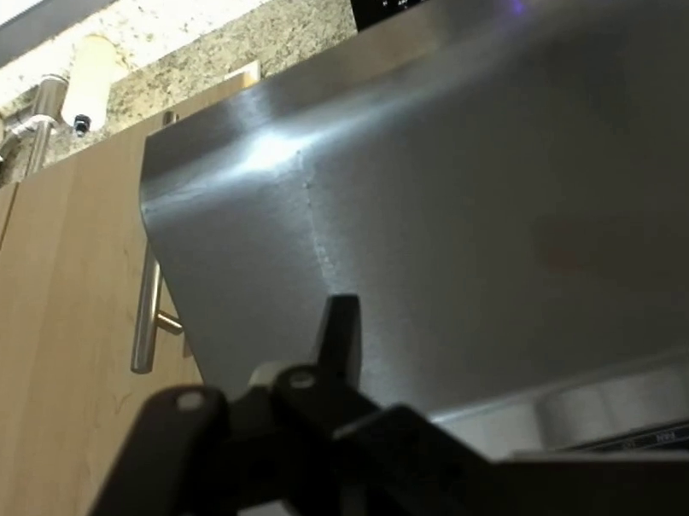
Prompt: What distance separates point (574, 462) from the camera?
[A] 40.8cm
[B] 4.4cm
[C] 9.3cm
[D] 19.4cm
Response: C

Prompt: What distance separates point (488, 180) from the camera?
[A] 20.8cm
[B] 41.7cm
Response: A

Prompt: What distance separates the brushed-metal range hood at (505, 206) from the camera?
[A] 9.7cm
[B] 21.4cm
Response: B

